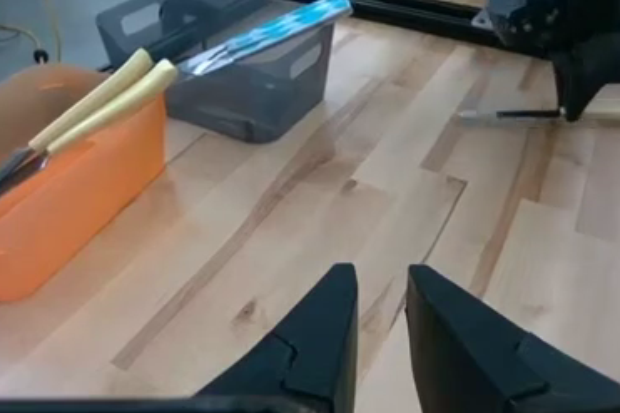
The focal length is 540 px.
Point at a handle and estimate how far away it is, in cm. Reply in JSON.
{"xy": [149, 87], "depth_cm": 40.3}
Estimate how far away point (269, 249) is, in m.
0.38
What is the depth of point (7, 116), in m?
0.43
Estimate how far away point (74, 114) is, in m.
0.39
